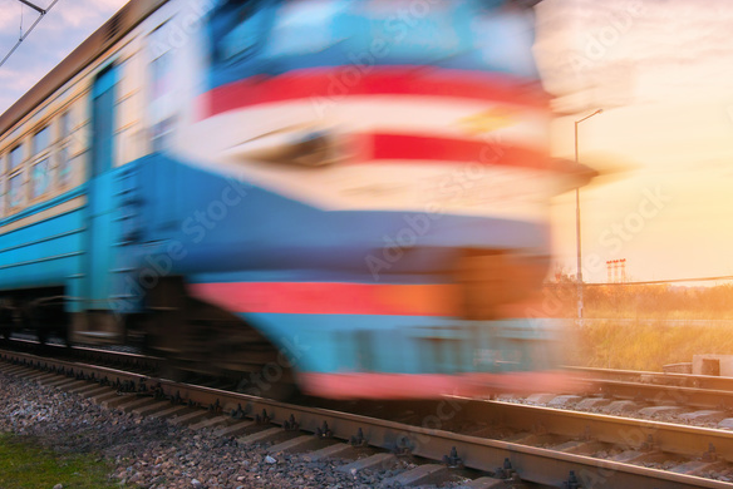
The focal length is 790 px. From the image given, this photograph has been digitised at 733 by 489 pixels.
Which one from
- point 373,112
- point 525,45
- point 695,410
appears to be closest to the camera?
point 373,112

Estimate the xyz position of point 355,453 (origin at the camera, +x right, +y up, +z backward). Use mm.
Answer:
(-75, -1349, -5121)

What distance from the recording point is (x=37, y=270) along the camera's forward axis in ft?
28.3

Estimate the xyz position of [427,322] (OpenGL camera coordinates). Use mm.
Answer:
(356, -466, -4763)

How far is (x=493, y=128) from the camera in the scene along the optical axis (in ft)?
17.0

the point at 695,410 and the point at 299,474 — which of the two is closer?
the point at 299,474

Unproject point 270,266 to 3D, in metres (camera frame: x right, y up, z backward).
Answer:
(-0.60, -0.14, -4.91)

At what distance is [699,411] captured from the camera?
6.45m

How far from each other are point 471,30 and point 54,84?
5.42 metres

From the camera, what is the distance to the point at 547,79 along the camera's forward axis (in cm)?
570

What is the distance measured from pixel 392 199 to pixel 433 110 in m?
0.62

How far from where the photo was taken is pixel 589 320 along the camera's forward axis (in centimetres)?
1628

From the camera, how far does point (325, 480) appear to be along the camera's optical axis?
180 inches

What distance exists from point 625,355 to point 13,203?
934 centimetres

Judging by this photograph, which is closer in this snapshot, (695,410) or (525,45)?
(525,45)

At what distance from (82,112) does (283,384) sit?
13.1 feet

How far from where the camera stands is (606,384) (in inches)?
306

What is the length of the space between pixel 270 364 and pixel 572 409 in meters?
3.12

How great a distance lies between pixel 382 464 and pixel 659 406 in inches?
118

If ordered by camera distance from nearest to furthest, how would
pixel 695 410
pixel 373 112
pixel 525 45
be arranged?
pixel 373 112
pixel 525 45
pixel 695 410

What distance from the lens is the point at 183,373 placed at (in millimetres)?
6138

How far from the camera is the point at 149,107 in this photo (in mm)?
6196

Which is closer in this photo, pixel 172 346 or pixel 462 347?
pixel 462 347
